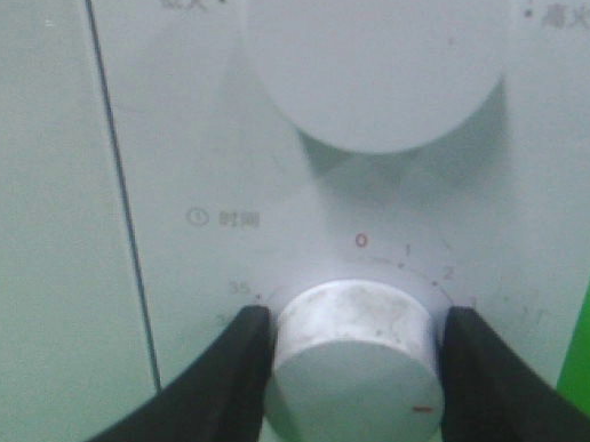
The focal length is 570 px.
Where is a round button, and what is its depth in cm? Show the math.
Pixel: (376, 43)
Edges: (247, 50), (504, 50)
Span in the image = 504 − 247 = 257 px
Physical span ≈ 3.5 cm
Depth = focal length × physical span ÷ span in the image = 570 × 3.5 ÷ 257 = 7.8 cm
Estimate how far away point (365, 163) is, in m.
0.103
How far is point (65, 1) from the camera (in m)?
0.091
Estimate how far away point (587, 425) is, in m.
0.079
